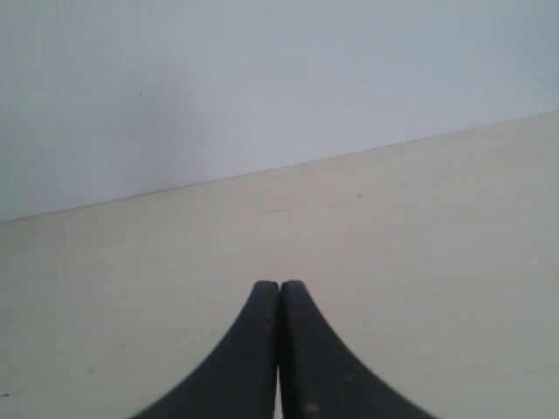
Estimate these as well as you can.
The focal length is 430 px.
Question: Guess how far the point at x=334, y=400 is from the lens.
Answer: ~65 mm

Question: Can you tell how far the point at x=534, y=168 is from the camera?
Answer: ~544 mm

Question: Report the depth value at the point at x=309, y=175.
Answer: ~663 mm

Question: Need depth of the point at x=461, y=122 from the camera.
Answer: ~663 mm

